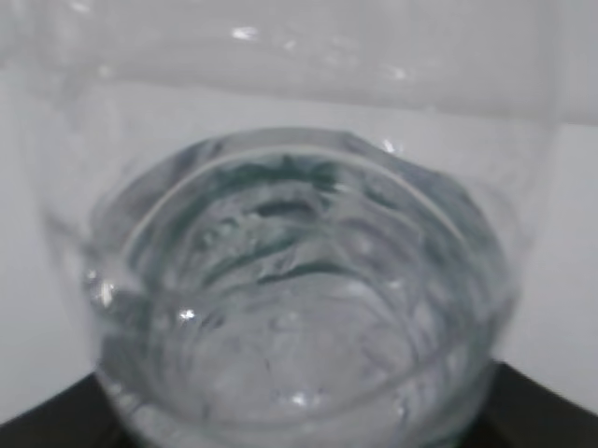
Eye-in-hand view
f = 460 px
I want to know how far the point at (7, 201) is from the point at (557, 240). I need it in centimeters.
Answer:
28.4
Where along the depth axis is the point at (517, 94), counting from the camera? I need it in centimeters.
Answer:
36.9
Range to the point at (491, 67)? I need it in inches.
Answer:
14.2
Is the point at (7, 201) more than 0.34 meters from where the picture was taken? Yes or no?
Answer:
no
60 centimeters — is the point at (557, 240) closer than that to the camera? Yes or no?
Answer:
yes
